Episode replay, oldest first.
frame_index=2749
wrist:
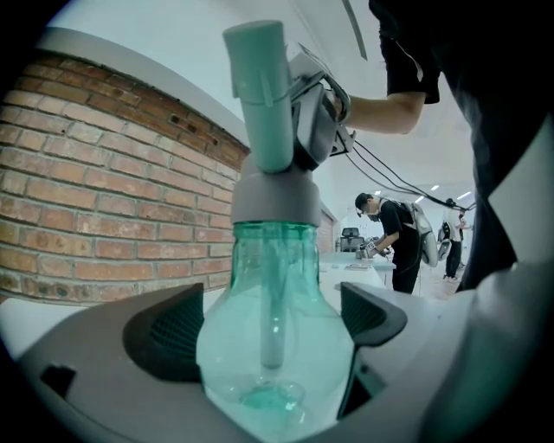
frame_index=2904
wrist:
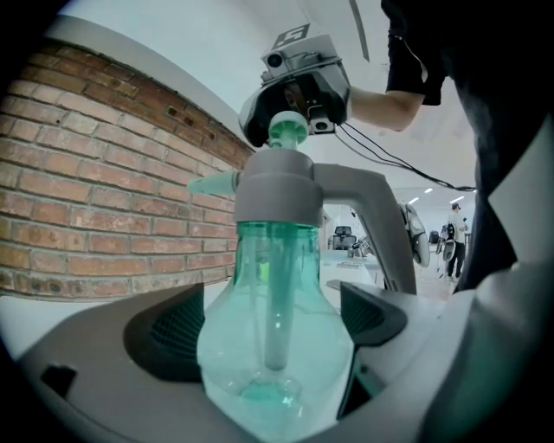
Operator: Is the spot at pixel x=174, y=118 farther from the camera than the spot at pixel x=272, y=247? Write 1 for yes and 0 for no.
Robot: 1
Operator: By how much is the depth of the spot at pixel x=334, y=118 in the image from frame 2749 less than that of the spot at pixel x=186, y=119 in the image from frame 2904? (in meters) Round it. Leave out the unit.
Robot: 0.28
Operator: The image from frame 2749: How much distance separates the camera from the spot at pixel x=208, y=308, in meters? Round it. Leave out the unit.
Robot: 0.32
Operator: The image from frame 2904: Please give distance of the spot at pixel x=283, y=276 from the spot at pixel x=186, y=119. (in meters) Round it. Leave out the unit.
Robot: 0.62
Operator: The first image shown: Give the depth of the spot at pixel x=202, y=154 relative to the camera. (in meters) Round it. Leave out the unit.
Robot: 0.45
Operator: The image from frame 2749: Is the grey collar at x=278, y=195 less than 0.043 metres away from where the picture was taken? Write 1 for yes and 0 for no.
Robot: 0
